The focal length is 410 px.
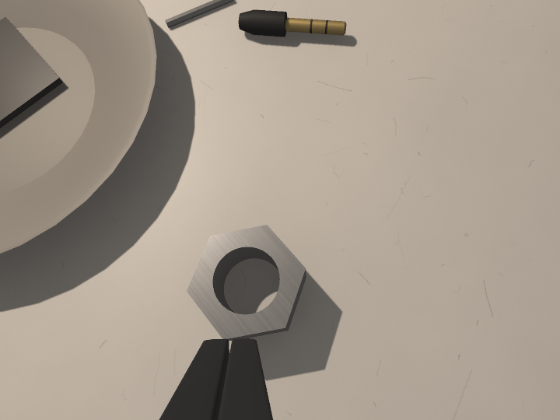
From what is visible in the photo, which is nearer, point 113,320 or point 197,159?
point 113,320

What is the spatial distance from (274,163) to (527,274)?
0.114 meters

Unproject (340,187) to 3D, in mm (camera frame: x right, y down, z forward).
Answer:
(27, -10, 182)

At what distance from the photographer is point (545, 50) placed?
197 mm

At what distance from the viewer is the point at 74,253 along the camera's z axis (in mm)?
180

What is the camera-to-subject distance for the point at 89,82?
0.672ft

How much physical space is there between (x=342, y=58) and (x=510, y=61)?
7.9 cm

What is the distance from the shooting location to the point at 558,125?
0.184 meters

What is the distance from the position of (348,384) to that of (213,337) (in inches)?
2.18

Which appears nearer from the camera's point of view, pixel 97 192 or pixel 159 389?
pixel 159 389

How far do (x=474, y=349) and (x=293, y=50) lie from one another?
0.515 feet

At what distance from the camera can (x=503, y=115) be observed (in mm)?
187

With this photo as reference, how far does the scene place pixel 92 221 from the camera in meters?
0.185

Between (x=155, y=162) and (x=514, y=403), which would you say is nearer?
(x=514, y=403)

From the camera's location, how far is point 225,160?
0.190 meters

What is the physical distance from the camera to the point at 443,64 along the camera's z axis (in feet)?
0.651

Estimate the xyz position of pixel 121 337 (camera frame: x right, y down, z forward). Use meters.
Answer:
(-0.064, 0.052, 0.168)
